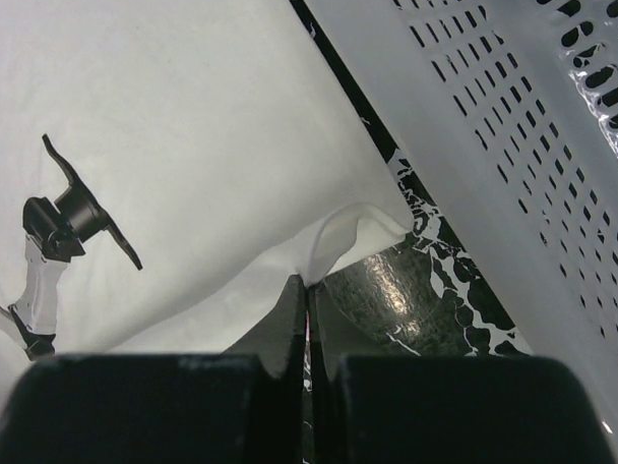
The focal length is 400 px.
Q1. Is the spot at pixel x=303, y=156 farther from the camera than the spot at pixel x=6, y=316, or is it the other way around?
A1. spot at pixel x=6, y=316

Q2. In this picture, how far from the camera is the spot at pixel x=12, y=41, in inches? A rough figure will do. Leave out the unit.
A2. 10

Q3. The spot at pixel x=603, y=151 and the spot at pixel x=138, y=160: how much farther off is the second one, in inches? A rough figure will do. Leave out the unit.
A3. 4

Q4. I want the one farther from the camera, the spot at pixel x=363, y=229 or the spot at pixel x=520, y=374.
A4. spot at pixel x=363, y=229

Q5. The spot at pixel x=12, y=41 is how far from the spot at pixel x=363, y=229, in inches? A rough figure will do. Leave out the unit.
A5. 11

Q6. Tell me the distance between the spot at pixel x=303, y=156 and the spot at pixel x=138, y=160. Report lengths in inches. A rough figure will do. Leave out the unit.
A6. 5

